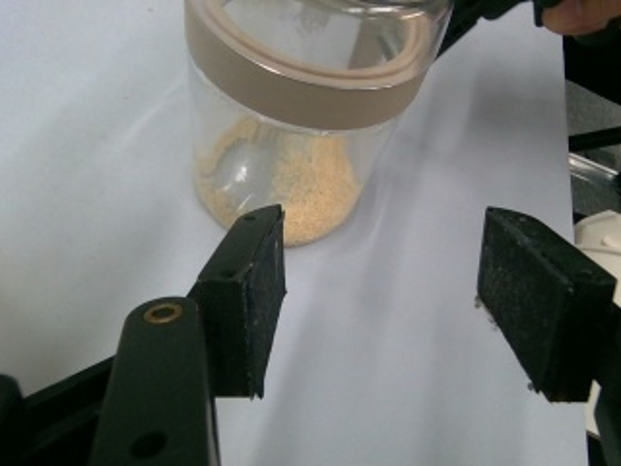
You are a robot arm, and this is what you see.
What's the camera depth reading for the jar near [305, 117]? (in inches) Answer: It's 5.3 inches away.
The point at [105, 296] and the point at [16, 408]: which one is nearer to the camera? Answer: The point at [16, 408] is closer.
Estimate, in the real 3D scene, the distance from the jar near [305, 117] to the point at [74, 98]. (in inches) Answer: Roughly 5.5 inches in a straight line.
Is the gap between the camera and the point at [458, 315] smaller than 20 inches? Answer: Yes.
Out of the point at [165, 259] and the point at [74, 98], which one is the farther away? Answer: That's the point at [74, 98].
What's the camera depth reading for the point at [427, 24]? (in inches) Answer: Somewhere near 5.1 inches.
